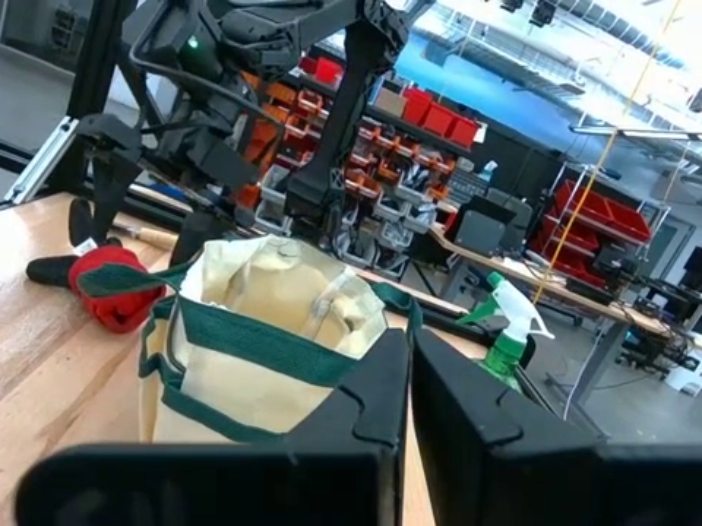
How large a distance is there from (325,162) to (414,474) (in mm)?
459

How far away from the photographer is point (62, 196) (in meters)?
0.68

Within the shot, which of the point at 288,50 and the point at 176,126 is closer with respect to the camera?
the point at 176,126

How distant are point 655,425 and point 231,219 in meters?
3.89

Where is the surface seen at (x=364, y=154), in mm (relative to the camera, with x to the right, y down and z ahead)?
(70, -545, 2367)

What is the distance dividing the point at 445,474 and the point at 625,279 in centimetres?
384.5

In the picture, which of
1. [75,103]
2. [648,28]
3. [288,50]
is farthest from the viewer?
[648,28]

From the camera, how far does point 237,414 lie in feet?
0.79

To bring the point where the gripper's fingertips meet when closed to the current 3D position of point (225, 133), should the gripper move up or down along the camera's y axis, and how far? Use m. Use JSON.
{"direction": "up", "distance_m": 0.143}

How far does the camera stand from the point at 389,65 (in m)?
0.69

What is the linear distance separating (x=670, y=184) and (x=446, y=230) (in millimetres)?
3714

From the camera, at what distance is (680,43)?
383.7cm

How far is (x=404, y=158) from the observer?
91.76 inches

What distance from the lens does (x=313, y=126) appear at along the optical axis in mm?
2578

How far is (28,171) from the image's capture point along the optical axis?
0.62 m

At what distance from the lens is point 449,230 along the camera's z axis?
7.999ft

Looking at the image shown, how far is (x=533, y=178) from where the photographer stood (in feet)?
14.89

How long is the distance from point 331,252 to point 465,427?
71.1 centimetres

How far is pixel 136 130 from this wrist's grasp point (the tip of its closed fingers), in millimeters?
379

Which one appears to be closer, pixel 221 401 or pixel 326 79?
pixel 221 401

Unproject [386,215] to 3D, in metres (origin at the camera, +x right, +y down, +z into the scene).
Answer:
(0.179, -0.236, 2.357)

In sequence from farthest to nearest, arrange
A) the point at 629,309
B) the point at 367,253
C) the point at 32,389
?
the point at 629,309 → the point at 367,253 → the point at 32,389

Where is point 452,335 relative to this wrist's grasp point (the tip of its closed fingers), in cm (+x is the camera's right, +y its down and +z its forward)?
(16.1, 10.5, 69.5)

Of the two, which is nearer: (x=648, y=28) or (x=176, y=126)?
(x=176, y=126)

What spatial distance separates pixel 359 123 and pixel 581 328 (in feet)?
17.02

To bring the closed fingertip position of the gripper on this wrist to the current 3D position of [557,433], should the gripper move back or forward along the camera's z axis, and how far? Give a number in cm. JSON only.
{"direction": "back", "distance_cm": 5.0}

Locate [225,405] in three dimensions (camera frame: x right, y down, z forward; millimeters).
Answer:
(-64, 73, 240)
